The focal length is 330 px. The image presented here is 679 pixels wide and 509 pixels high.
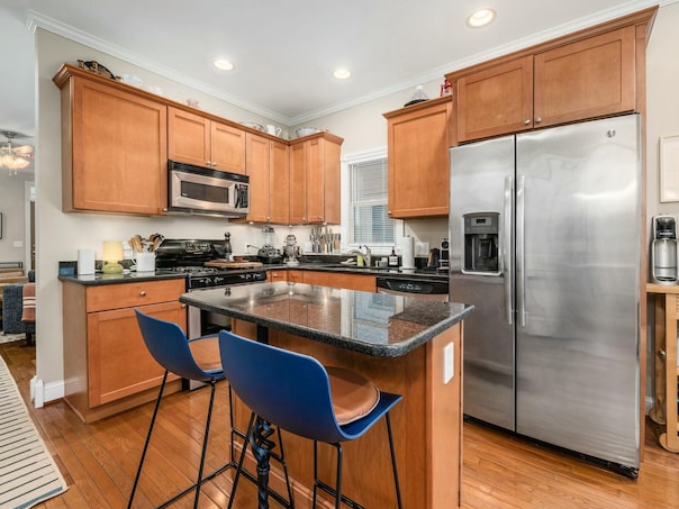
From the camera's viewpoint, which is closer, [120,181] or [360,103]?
[120,181]

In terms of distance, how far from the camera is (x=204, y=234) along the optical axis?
3597 millimetres

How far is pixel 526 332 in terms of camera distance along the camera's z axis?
6.71 ft

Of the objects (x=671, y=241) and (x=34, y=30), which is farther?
(x=34, y=30)

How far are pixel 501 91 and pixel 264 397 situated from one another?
91.3 inches

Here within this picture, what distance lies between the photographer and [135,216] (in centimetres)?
304

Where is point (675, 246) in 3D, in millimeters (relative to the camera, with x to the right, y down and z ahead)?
(2120, -51, 2122)

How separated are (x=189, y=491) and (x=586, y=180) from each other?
2.65 m

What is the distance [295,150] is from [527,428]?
3547mm

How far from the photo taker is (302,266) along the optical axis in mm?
3544

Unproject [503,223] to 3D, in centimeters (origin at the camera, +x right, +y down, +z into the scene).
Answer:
(103, -20, 211)

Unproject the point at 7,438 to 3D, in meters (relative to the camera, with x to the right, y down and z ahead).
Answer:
(-2.10, 1.16, 2.10)

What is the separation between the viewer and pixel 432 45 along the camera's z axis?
9.41 ft

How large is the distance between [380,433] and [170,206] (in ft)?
8.67

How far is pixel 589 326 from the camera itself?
6.14 ft

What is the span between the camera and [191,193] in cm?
308

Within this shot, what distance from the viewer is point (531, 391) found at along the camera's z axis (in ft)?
6.69

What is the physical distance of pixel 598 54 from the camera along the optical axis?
1.88 metres

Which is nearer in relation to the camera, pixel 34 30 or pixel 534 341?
pixel 534 341

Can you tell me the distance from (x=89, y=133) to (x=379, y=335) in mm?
2776

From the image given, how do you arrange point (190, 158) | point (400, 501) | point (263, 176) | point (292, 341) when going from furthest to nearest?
point (263, 176), point (190, 158), point (292, 341), point (400, 501)

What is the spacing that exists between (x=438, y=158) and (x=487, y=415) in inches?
79.0

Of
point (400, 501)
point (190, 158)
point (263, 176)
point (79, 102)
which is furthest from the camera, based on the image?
point (263, 176)
